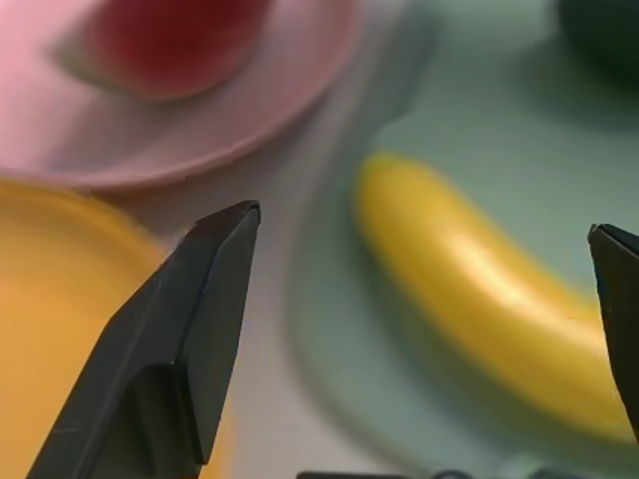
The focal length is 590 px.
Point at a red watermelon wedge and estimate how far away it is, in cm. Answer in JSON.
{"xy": [178, 24], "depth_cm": 21.5}
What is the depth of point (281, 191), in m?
0.237
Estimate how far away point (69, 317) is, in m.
0.199
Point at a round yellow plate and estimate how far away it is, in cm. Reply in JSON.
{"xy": [15, 270], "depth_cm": 20.7}
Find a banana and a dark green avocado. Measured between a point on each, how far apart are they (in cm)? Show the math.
Banana: at (497, 305), depth ≈ 17.8 cm
Dark green avocado: at (633, 17), depth ≈ 24.2 cm
Offset across the image ≈ 12.8 cm
Depth offset = 24.2 - 17.8 = 6.4 cm
Distance = √(offset across the image² + depth offset²) = √(12.8² + 6.4²) = 14.3 cm
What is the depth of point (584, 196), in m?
0.240
